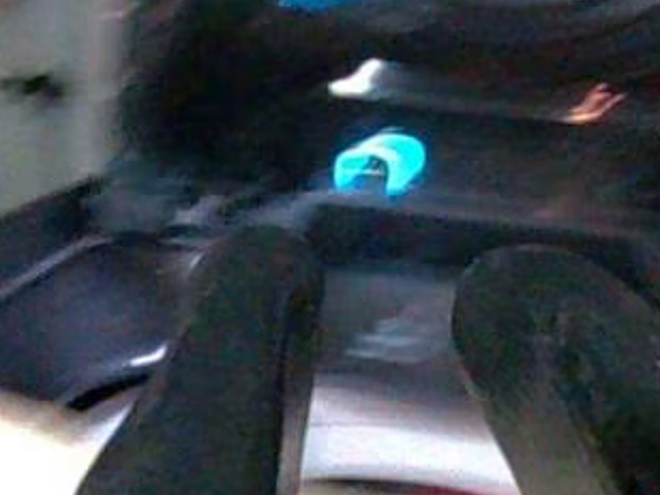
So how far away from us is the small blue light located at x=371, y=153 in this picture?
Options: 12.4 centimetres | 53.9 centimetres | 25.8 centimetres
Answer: 53.9 centimetres
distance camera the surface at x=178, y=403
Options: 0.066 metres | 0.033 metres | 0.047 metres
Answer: 0.066 metres
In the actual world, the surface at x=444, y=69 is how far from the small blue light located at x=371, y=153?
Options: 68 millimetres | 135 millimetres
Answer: 68 millimetres
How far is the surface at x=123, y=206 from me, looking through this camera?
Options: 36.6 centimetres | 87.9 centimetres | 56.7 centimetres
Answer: 56.7 centimetres
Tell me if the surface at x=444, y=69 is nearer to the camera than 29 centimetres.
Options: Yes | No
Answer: No
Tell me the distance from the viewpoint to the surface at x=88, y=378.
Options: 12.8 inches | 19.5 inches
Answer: 19.5 inches
